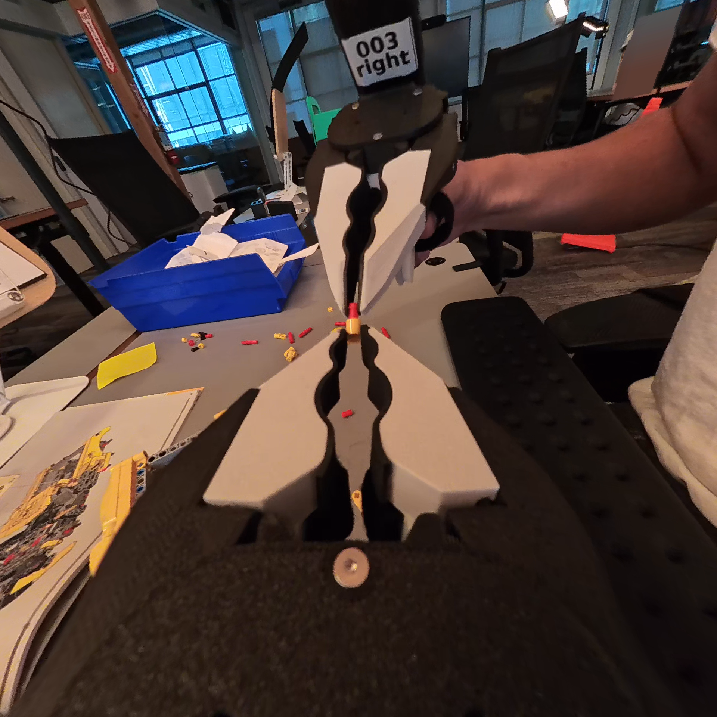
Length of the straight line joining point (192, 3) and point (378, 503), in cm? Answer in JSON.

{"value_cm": 715.8}

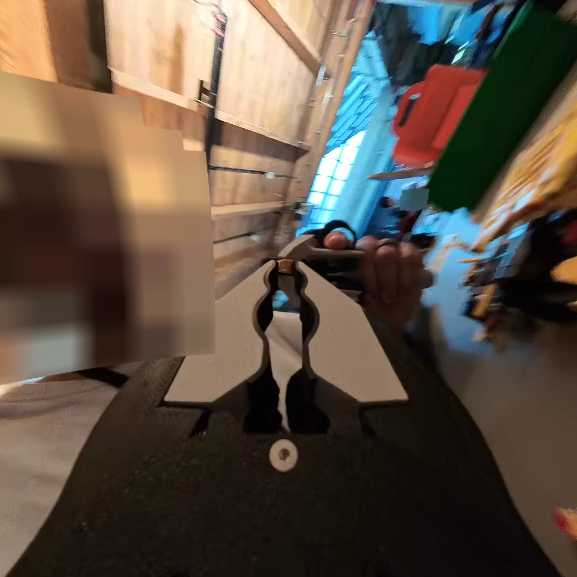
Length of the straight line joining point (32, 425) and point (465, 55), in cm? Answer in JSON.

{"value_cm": 633.1}

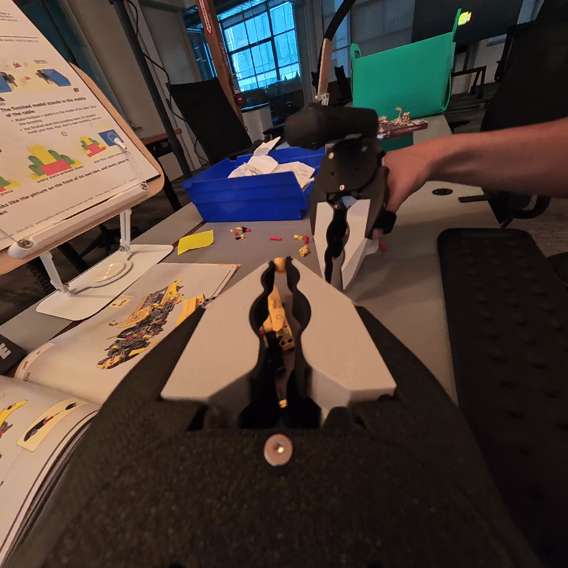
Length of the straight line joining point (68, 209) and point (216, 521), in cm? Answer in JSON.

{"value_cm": 45.1}

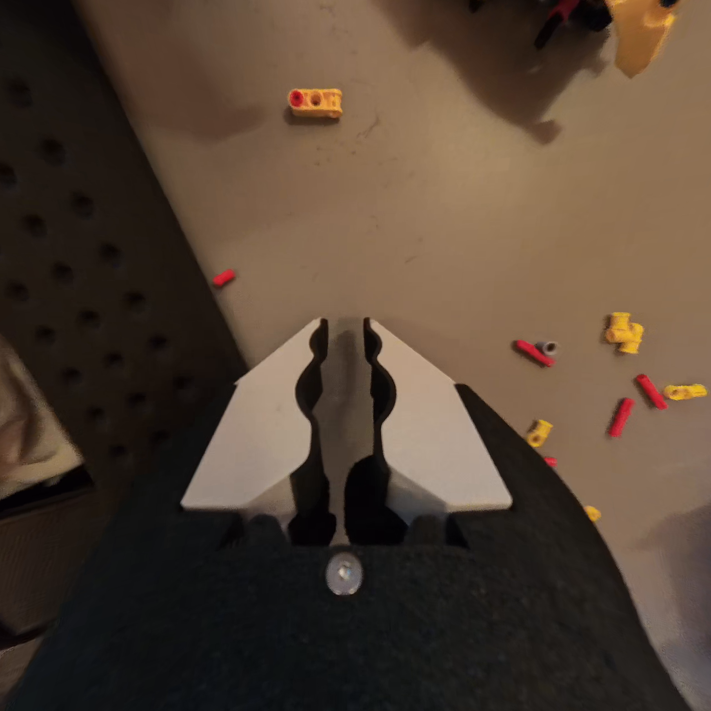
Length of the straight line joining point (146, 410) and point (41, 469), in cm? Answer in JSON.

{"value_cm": 20.2}

